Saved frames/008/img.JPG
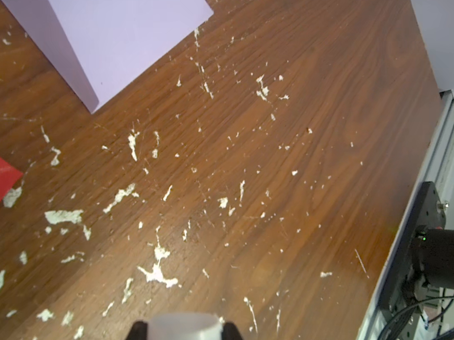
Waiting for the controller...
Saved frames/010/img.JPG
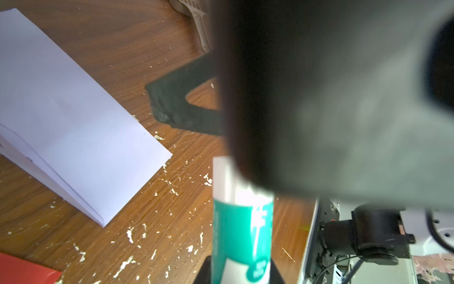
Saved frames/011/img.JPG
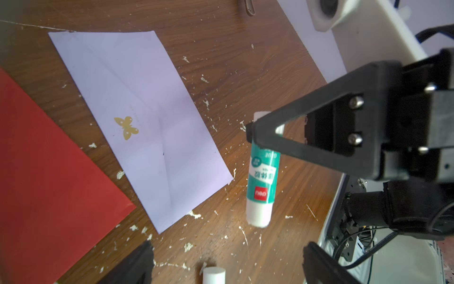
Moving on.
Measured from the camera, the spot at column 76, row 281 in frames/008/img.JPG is 5 inches away.
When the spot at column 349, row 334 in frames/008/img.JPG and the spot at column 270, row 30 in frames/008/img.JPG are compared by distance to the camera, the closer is the spot at column 270, row 30 in frames/008/img.JPG.
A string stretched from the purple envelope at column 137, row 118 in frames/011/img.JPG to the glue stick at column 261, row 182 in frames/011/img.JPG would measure 6 inches.
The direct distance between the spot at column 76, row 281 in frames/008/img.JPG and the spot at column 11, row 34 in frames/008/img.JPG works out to 4 inches.
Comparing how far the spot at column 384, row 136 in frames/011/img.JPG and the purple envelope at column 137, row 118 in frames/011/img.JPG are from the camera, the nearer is the spot at column 384, row 136 in frames/011/img.JPG.
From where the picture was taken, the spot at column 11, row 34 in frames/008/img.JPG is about 4 inches away.
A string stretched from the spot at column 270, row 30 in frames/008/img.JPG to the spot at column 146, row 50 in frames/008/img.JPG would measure 5 inches.
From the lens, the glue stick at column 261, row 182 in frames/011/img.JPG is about 5 inches away.
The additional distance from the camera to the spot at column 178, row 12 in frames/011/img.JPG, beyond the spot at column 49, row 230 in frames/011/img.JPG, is 5 inches.
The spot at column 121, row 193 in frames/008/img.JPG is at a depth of 6 inches.
